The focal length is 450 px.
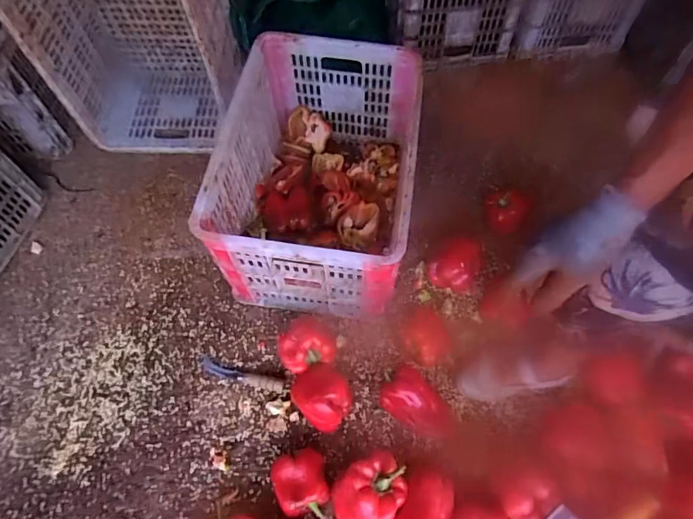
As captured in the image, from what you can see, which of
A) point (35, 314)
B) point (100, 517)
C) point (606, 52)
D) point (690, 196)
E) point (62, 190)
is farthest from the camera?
point (606, 52)

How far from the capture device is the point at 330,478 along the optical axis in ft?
2.76

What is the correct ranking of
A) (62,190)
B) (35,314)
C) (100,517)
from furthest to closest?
1. (62,190)
2. (35,314)
3. (100,517)

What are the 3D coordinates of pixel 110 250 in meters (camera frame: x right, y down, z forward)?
(-0.546, -0.020, 1.077)

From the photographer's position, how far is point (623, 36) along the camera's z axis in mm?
1330

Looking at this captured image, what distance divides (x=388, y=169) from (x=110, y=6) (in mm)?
798

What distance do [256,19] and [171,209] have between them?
0.54m

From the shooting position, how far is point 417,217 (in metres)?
1.09

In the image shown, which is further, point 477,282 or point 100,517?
point 477,282

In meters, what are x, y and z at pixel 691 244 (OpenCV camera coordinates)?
(0.368, -0.016, 0.457)

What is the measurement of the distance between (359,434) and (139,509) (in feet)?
1.36

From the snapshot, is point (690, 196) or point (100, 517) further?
point (100, 517)

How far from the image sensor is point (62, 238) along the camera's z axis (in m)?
1.09

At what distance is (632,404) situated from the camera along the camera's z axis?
0.85 metres

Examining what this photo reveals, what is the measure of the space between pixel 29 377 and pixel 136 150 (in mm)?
593

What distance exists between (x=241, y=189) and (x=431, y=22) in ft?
2.39

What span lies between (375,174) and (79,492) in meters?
0.90

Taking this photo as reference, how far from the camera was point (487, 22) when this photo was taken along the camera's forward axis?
4.059ft

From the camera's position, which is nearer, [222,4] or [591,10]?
[222,4]

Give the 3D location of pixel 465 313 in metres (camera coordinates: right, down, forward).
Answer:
(0.260, 0.118, 0.965)

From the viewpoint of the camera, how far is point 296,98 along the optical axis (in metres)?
1.10

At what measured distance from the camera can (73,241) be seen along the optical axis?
1.09 meters

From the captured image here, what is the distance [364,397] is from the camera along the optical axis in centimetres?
90.9
